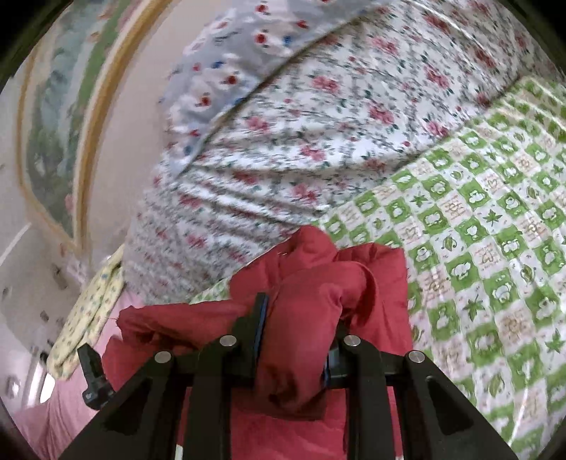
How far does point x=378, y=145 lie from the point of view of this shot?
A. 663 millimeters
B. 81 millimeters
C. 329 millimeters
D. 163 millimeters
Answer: C. 329 millimeters
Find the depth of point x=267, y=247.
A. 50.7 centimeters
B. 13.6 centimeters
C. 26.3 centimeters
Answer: A. 50.7 centimeters
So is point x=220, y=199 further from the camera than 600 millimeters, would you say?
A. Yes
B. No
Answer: B. No
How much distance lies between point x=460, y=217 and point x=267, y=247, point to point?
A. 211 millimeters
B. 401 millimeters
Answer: B. 401 millimeters
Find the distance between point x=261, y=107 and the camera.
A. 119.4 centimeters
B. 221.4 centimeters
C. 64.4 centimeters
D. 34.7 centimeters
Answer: D. 34.7 centimeters
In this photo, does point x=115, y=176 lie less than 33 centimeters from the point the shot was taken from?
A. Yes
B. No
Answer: B. No
